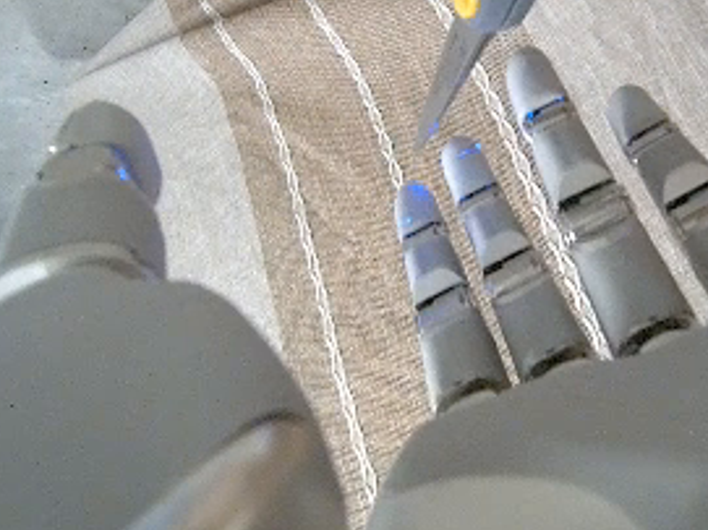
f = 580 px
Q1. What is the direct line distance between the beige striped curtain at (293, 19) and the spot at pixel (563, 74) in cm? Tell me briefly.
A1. Estimated: 30.9 centimetres.

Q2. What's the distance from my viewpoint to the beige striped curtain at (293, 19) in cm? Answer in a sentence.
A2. The depth is 62.5 centimetres.

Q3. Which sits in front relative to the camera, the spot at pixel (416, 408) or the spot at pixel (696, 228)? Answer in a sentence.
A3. It's the spot at pixel (696, 228).

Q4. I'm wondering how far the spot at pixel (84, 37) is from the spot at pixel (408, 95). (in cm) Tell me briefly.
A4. approx 53.2 centimetres

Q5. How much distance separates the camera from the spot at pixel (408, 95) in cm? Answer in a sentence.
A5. I'd say 52.8 centimetres.

